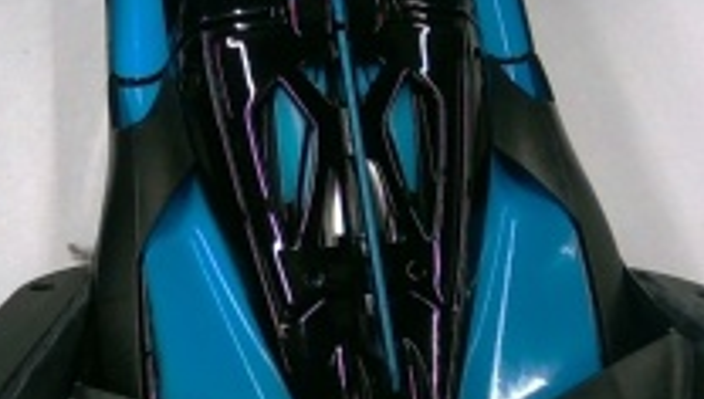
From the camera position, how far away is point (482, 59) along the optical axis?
9.3cm

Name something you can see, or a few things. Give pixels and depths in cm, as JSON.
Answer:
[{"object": "car", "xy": [336, 106], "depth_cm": 8.5}]

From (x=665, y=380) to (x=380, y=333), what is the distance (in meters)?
0.028

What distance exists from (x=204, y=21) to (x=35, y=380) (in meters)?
0.046

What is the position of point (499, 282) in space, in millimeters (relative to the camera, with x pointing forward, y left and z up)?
(81, -16, -9)

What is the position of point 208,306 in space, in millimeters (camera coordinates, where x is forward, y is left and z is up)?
(75, 15, -11)

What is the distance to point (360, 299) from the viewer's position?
0.077 m

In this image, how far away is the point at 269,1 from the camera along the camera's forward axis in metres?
0.089

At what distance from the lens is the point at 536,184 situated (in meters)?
0.087

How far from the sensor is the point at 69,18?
0.441 feet

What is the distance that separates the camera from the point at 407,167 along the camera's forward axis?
3.29 inches

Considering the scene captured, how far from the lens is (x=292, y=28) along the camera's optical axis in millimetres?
88

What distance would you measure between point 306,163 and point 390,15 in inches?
0.85

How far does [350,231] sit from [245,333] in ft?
0.051

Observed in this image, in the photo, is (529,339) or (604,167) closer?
(529,339)

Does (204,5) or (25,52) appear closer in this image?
(204,5)

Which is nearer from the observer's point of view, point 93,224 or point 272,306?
point 272,306

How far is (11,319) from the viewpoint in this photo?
0.071 metres
